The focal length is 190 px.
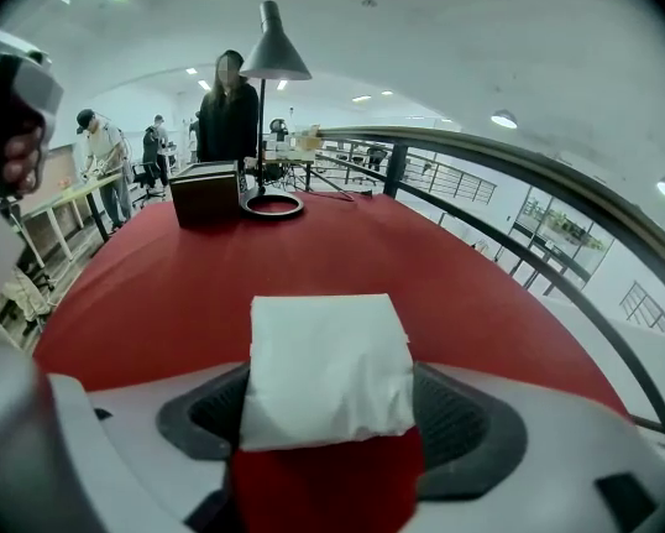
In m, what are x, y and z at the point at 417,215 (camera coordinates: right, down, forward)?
(0.257, -0.155, 0.534)

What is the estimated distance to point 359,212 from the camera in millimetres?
486

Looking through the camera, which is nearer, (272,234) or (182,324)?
(182,324)

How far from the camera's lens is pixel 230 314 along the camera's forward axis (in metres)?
0.183

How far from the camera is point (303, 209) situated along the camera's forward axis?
44.6 cm

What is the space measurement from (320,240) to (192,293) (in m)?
0.220

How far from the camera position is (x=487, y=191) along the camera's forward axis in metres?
4.868

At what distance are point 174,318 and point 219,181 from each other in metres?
0.261

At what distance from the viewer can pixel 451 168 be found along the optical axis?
4.498m

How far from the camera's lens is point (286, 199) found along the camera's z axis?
0.475 meters

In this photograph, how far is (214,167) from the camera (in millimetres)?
384

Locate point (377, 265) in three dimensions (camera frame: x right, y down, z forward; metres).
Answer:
(0.072, -0.002, 0.294)

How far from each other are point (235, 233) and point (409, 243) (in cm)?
34.7

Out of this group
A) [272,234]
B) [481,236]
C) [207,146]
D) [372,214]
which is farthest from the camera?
[481,236]

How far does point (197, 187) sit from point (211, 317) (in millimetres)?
261

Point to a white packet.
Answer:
(325, 346)

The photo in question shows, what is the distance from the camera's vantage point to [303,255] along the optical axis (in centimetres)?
28.9

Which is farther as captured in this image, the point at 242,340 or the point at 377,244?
the point at 377,244
